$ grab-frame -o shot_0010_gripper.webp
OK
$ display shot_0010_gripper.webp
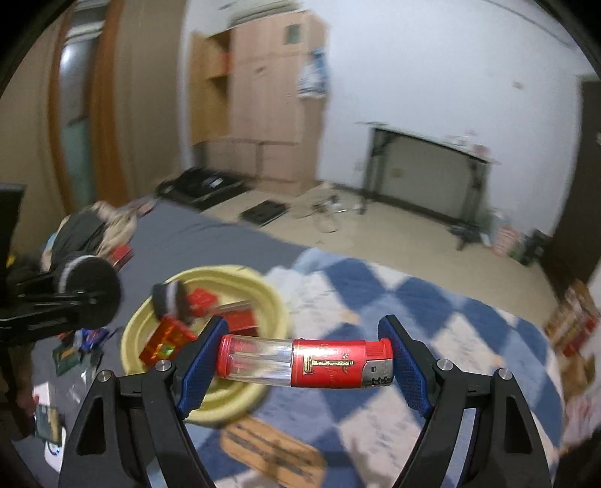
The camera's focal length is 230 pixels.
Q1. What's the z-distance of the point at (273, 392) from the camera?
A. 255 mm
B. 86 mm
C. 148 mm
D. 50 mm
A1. A. 255 mm

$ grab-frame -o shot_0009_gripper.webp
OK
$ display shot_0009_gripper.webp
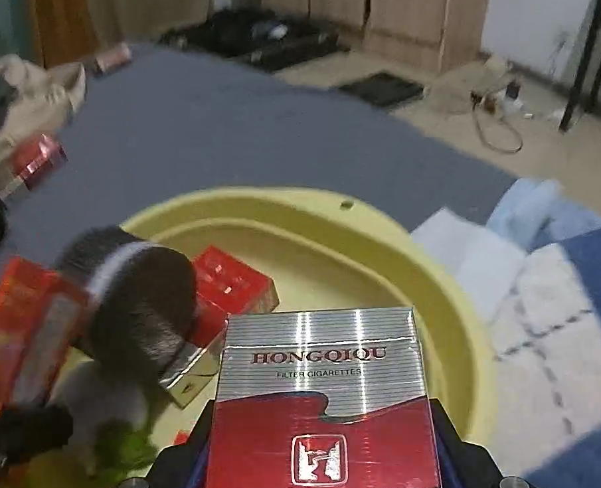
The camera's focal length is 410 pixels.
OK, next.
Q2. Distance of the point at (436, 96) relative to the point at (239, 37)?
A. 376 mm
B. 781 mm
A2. B. 781 mm

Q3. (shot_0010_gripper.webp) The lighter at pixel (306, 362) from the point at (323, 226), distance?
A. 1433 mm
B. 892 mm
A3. A. 1433 mm

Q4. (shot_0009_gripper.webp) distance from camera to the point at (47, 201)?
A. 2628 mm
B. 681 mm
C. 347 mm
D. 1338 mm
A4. C. 347 mm

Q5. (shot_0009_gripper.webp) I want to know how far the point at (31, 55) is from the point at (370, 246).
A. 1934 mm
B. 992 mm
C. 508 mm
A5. A. 1934 mm

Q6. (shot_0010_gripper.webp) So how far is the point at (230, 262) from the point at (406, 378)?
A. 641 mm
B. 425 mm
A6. B. 425 mm

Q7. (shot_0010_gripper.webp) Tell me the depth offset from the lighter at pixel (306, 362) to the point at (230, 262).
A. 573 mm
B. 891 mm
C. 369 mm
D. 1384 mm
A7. C. 369 mm

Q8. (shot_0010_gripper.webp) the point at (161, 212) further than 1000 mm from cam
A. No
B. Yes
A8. A. No

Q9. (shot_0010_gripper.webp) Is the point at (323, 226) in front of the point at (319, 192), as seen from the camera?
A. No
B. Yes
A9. B. Yes

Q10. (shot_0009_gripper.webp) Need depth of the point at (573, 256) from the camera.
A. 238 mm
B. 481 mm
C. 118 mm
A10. A. 238 mm

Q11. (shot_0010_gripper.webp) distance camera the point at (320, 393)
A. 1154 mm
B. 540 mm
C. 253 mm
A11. C. 253 mm

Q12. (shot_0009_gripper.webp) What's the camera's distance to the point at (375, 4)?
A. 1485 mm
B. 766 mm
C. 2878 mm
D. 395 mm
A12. A. 1485 mm

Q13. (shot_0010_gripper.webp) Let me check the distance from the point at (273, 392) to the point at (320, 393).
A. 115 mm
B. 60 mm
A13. B. 60 mm

